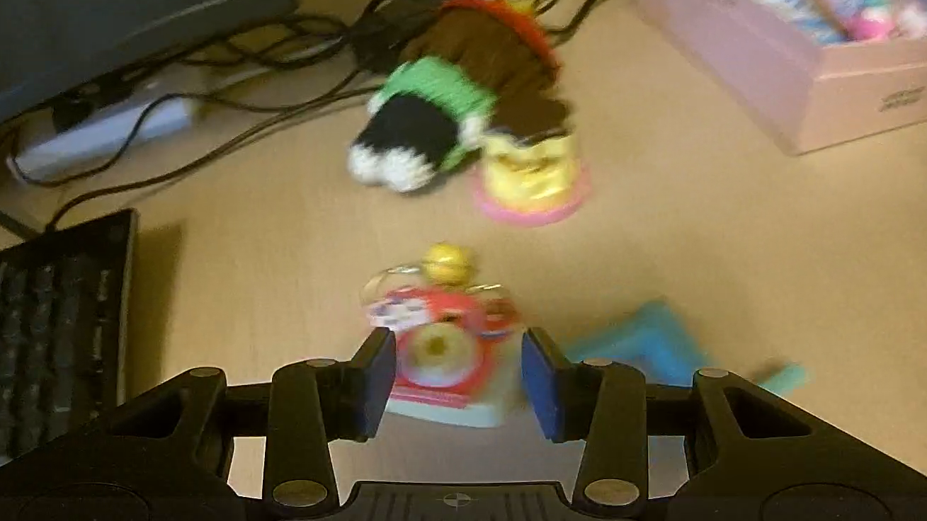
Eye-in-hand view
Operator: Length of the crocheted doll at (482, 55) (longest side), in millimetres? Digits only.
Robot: 119
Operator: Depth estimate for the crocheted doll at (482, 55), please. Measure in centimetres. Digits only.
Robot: 25.6
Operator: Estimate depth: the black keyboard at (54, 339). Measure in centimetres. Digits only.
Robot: 17.0
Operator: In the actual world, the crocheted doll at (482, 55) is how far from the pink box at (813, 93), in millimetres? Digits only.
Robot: 175
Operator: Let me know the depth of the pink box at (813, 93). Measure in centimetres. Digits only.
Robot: 22.5
